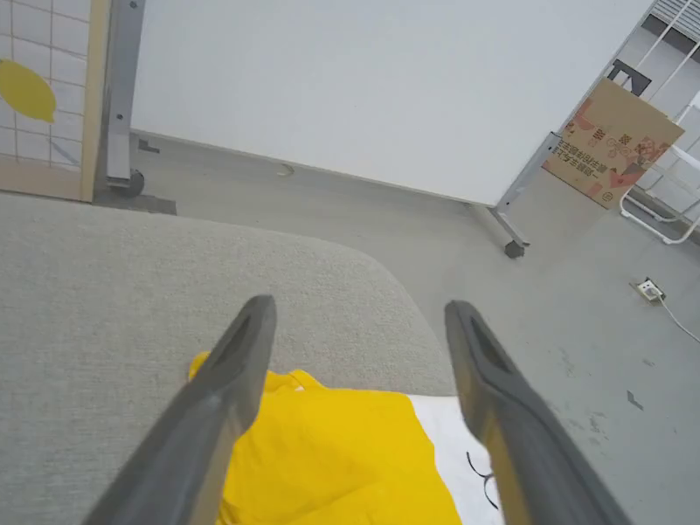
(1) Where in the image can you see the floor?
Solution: (x=571, y=324)
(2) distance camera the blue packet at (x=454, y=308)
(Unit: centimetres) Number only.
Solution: can't see any blue packet
